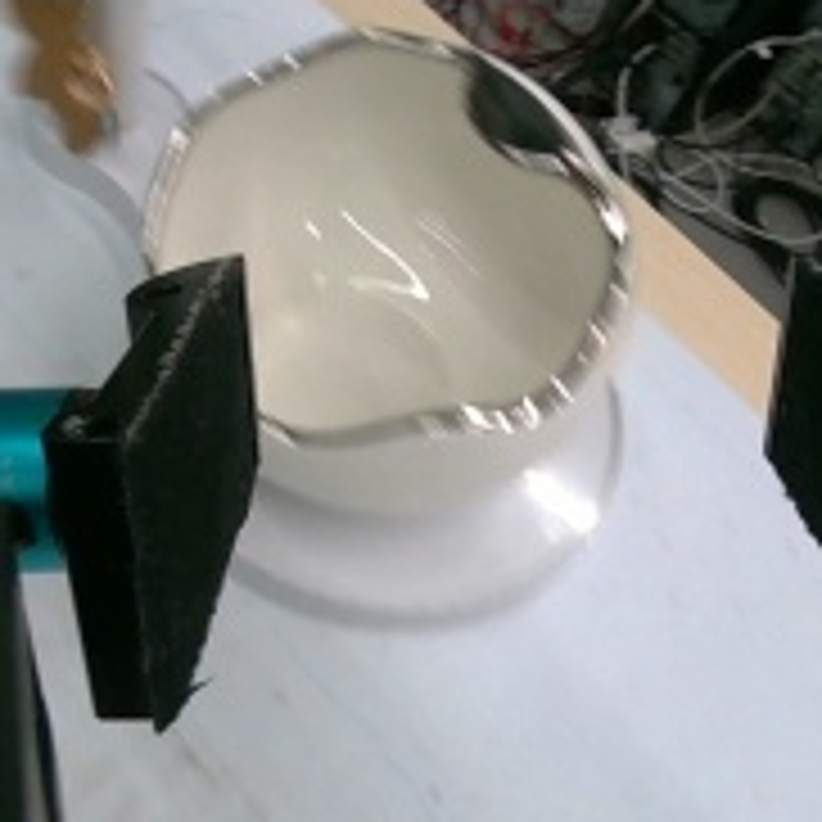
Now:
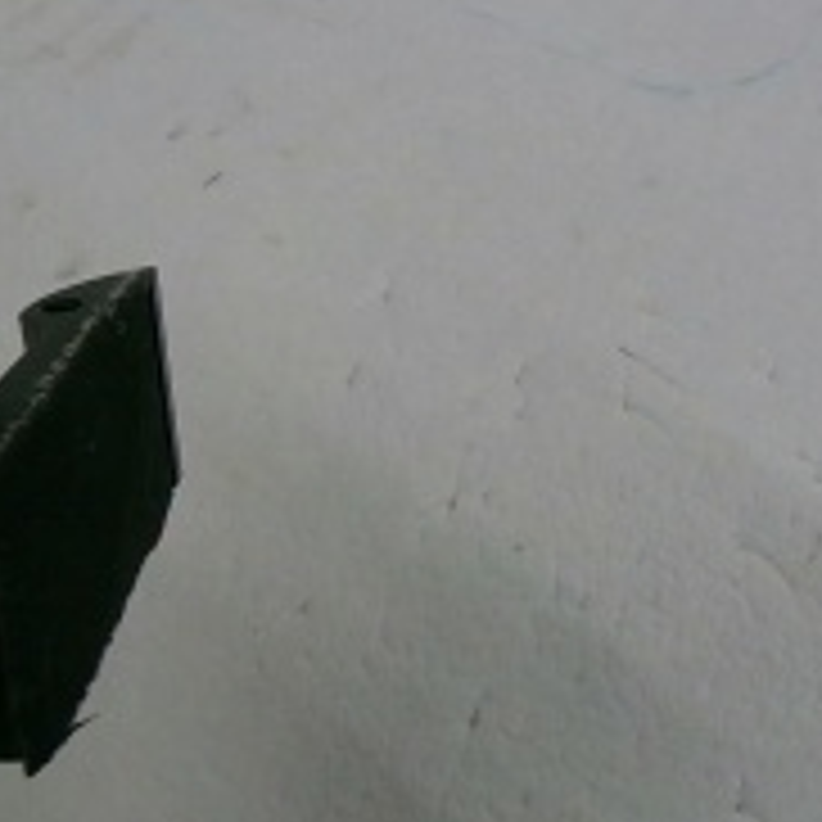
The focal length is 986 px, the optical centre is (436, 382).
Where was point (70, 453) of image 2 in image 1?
on the gripper
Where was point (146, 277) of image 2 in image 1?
on the gripper
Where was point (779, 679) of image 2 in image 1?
out of view
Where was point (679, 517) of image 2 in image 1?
out of view
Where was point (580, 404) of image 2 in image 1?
out of view
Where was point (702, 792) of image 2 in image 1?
out of view
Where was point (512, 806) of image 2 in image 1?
out of view
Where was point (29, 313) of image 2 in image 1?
on the gripper
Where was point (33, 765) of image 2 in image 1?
on the gripper
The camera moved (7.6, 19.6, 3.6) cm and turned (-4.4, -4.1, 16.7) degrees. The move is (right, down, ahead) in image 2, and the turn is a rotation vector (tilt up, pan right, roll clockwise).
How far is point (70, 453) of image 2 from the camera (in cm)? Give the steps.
Match in image 1: it moves with the camera, so can't triangulate
Depth ≈ 8.6 cm
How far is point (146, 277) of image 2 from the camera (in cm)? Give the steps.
Match in image 1: it moves with the camera, so can't triangulate
Depth ≈ 10.8 cm
